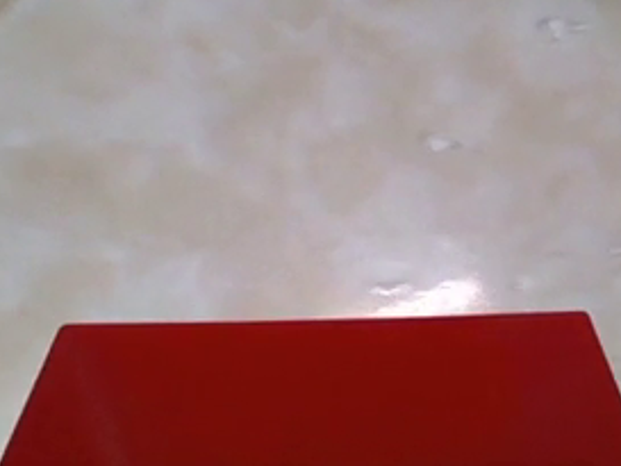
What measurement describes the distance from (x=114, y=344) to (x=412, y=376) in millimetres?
27

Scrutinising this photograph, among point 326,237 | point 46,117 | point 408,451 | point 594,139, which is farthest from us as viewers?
point 594,139

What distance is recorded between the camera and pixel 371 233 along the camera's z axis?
0.257 meters

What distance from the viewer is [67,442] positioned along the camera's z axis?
7.1cm

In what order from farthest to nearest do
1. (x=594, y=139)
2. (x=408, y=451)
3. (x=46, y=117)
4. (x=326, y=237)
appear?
(x=594, y=139)
(x=326, y=237)
(x=46, y=117)
(x=408, y=451)

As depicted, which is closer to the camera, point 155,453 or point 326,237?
point 155,453

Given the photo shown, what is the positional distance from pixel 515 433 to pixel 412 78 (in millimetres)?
191

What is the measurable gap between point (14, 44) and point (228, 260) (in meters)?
0.077

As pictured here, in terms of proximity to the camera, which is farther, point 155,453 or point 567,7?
point 567,7

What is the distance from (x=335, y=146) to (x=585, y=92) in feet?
0.278

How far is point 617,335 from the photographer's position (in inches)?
11.75

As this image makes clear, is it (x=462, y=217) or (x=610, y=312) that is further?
(x=610, y=312)

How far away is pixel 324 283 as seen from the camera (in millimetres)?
254

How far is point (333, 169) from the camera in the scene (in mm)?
248

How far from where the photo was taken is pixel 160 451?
0.229 ft

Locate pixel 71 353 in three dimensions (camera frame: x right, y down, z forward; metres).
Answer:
(-0.021, 0.011, 0.080)

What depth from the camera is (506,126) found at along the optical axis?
26.6cm

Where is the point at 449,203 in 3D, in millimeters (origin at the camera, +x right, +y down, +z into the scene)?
(41, -9, 264)

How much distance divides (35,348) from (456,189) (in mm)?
125

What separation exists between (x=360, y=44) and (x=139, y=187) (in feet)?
0.233

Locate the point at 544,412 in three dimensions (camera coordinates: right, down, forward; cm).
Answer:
(1.9, 1.4, 7.2)

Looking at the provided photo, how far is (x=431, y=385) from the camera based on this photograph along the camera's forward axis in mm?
74

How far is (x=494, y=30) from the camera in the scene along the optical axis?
0.844 ft
